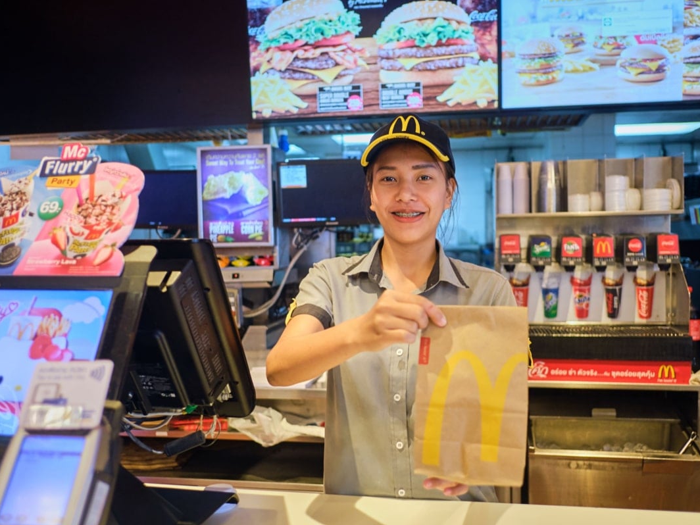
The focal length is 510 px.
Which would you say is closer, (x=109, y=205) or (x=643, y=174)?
(x=109, y=205)

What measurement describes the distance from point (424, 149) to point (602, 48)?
7.27 ft

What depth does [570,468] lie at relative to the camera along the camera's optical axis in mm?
2468

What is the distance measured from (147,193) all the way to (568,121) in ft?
9.09

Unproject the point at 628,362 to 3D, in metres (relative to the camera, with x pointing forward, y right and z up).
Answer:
(2.55, 1.40, -0.50)

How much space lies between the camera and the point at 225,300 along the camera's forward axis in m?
1.01

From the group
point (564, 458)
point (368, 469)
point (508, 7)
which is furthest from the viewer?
point (508, 7)

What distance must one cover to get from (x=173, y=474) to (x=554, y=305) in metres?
2.19

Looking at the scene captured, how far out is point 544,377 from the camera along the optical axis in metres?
2.65

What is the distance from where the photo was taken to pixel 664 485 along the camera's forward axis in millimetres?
2398

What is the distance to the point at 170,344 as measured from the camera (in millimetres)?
912

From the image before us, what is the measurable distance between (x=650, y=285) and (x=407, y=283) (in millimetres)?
1953

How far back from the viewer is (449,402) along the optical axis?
843 millimetres

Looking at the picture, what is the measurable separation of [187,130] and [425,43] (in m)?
1.67

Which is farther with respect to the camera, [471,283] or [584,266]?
[584,266]

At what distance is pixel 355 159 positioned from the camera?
3158 millimetres

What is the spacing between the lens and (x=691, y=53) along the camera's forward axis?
280 centimetres

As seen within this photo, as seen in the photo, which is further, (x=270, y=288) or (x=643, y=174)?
(x=270, y=288)

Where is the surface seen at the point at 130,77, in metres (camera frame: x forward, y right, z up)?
(3.40, -1.43, 1.21)

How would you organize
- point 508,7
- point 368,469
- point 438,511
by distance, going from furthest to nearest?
point 508,7, point 368,469, point 438,511

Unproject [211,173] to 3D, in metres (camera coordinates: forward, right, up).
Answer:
(3.29, -0.88, 0.57)

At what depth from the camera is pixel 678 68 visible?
2810 mm

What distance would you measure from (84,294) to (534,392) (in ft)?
8.68
